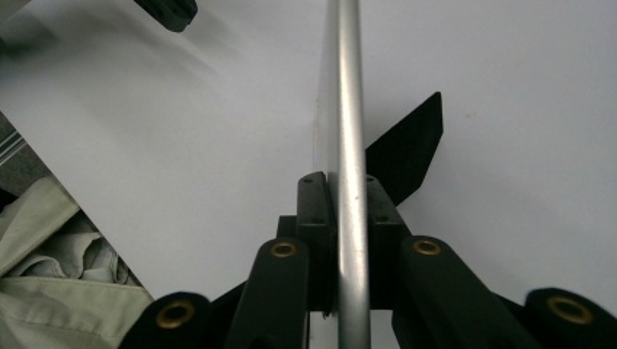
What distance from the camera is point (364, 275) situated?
6.9cm

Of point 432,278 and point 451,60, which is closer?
point 432,278

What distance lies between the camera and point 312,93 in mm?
265

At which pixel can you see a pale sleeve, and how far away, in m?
(50, 255), 0.295 m

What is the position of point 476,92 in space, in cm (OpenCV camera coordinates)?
(13.1, -6.4, 24.5)

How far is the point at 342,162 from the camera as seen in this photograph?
7.7cm

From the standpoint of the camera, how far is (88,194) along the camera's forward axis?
263 mm

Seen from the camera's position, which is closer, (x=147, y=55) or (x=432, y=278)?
(x=432, y=278)

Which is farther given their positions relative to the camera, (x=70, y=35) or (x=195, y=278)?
(x=70, y=35)

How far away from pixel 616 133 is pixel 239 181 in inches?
10.77

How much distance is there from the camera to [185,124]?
27.3cm

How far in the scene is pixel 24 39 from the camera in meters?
0.339

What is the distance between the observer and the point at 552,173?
0.713 feet

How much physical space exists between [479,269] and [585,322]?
0.557 feet

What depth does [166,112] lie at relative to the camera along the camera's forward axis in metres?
0.280

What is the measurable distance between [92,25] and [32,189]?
0.652ft

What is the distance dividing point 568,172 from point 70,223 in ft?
1.450

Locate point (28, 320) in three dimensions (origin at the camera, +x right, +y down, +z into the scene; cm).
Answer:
(-22.1, 11.6, 24.9)
